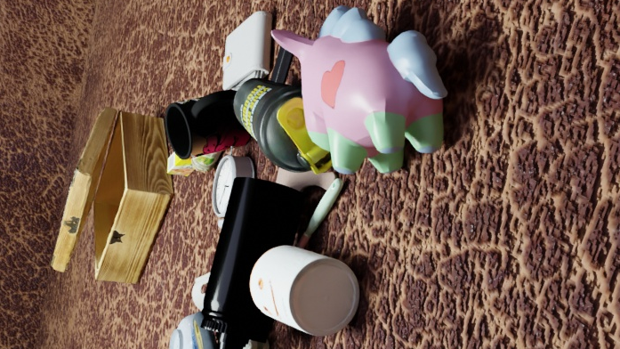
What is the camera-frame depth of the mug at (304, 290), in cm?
85.8
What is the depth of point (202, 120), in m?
1.121
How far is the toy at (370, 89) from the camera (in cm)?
76.1
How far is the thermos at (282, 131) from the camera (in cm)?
96.3
